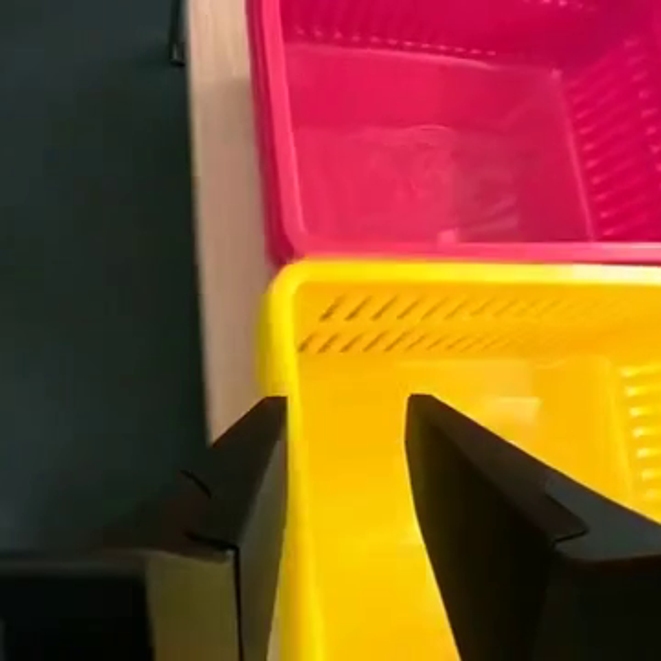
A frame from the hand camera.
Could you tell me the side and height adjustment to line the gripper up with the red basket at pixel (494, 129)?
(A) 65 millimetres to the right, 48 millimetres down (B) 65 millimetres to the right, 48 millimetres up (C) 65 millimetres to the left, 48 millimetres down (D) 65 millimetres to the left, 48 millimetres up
B
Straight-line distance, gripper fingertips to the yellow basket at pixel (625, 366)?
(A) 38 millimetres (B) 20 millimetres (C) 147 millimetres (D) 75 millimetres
C
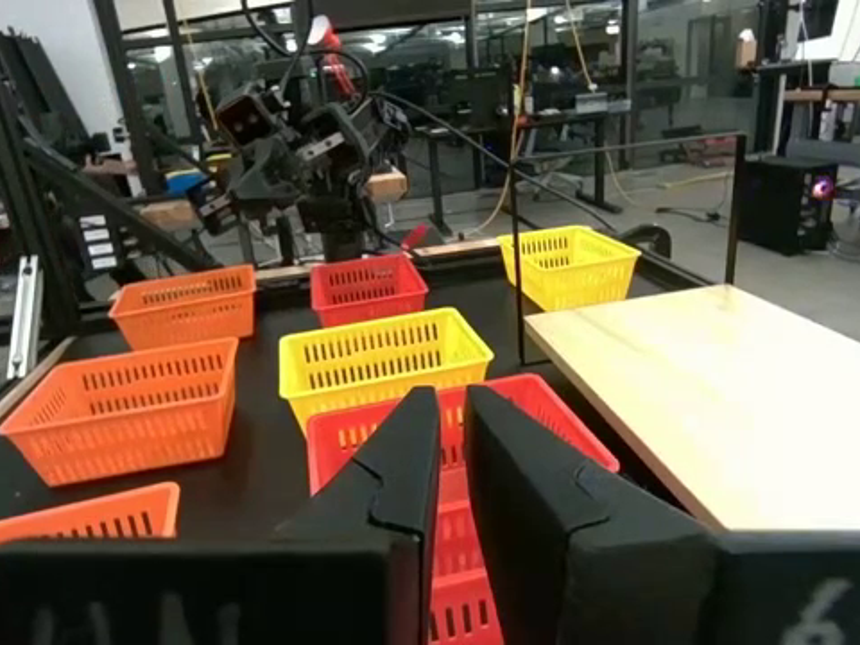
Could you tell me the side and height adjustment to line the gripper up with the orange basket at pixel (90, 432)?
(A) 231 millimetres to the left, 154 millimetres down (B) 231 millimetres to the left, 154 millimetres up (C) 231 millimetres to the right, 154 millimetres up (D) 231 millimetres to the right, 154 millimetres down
A
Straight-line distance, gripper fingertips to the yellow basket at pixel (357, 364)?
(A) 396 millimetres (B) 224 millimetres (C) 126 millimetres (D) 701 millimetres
A
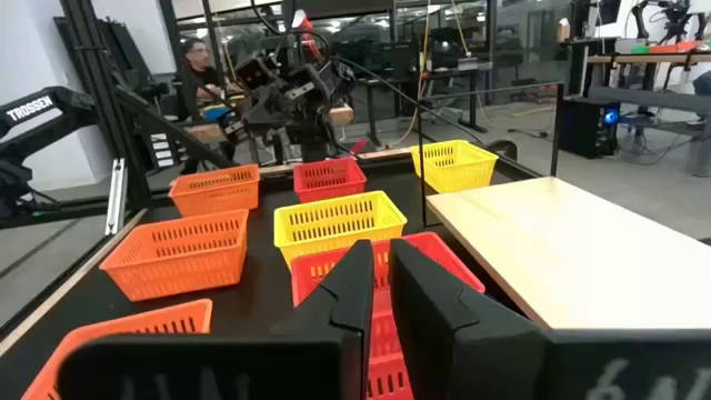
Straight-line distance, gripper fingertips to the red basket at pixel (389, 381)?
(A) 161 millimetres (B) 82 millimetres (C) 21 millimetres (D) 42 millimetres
A
